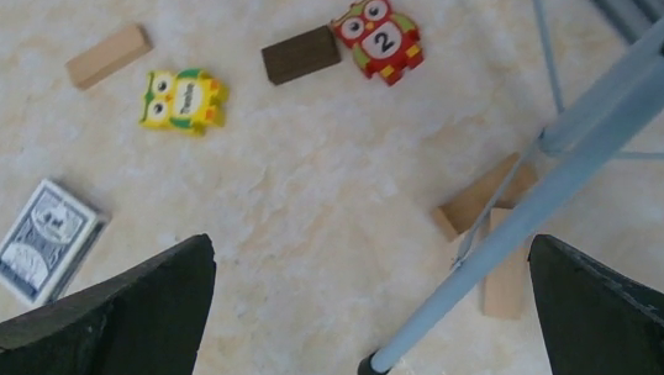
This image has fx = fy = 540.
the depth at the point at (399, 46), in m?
Around 0.404m.
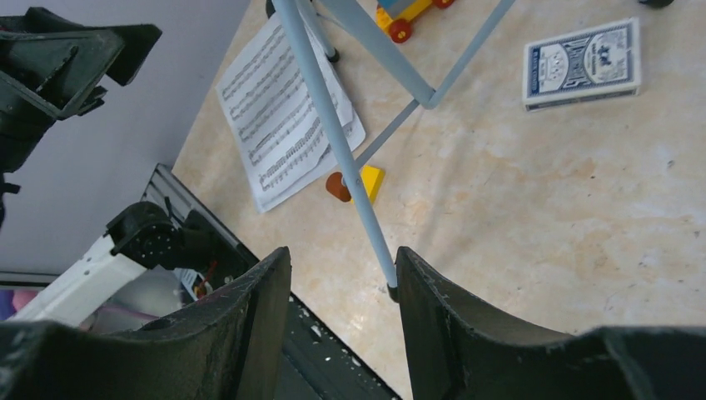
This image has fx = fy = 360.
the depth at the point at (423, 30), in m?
Around 0.450m.
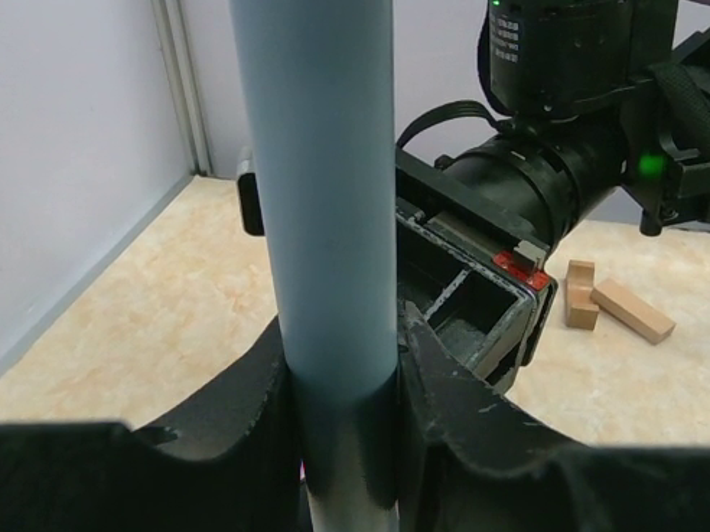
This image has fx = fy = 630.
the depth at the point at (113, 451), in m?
Around 0.035m.
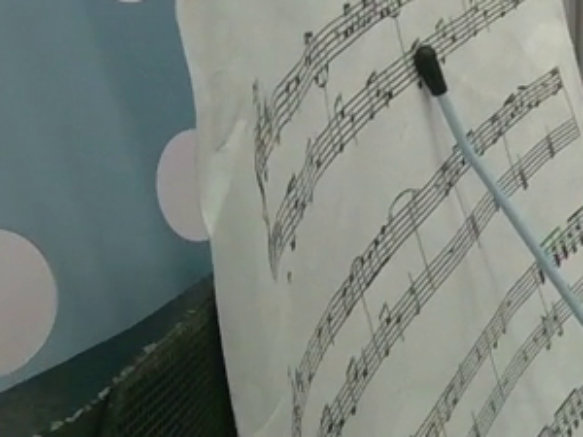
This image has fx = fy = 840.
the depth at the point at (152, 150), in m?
Around 0.147m.
